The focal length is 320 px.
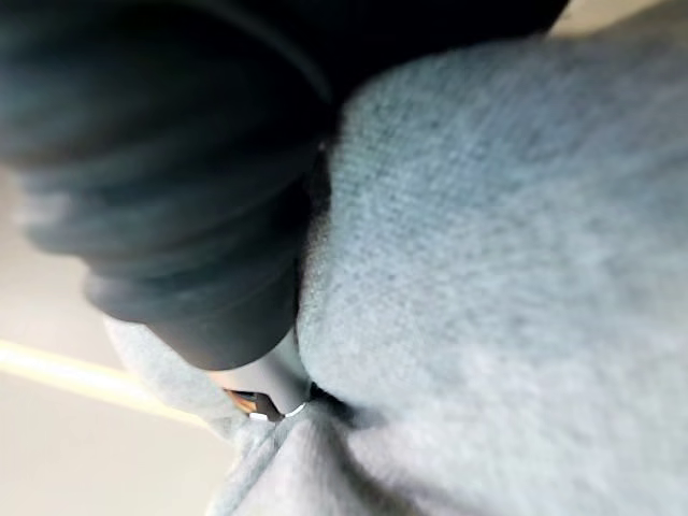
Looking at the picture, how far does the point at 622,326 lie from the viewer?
0.221 feet

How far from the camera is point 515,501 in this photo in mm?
93

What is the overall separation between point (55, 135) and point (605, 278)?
0.113 m

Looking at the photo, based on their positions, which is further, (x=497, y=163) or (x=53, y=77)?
(x=497, y=163)

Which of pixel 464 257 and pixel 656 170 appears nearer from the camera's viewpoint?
pixel 656 170

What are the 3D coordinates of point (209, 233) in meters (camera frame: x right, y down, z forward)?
(-0.033, -0.010, 0.085)

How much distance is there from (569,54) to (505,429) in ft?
0.348

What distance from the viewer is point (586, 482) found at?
7.7 centimetres

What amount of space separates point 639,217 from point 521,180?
23 millimetres

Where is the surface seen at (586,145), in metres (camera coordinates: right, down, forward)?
(0.052, -0.026, 0.068)

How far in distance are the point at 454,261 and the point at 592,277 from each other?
0.031m

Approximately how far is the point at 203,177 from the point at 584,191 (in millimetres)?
81

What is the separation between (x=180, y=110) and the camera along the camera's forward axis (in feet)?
0.203

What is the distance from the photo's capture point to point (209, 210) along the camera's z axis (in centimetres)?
7.8

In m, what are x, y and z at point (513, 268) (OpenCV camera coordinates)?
(0.042, -0.001, 0.079)

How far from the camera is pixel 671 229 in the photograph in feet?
0.190

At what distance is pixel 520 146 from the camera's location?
0.076 metres

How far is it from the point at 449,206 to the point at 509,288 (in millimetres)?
26

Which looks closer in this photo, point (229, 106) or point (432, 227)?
point (229, 106)

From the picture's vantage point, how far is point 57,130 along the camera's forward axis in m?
0.063

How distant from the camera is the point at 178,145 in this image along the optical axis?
2.62 inches
